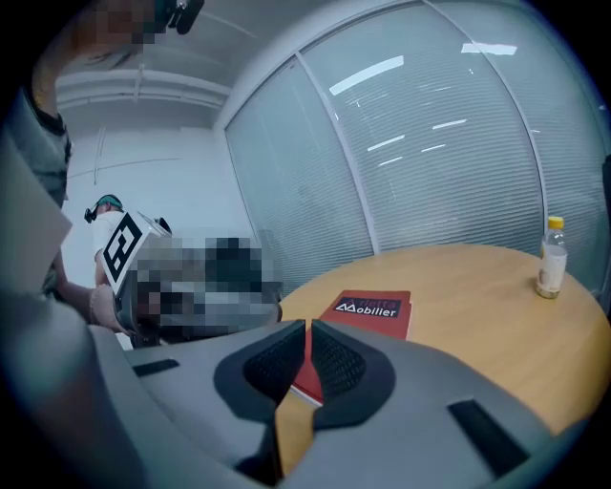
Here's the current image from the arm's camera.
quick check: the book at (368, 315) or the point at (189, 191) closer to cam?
the book at (368, 315)
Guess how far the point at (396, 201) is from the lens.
0.696 m
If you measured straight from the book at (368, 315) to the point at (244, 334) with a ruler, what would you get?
0.238 m
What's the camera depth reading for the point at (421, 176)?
0.583 m
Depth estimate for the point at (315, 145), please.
0.834 m
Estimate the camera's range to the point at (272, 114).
0.893 m
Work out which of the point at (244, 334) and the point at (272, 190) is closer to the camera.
the point at (244, 334)
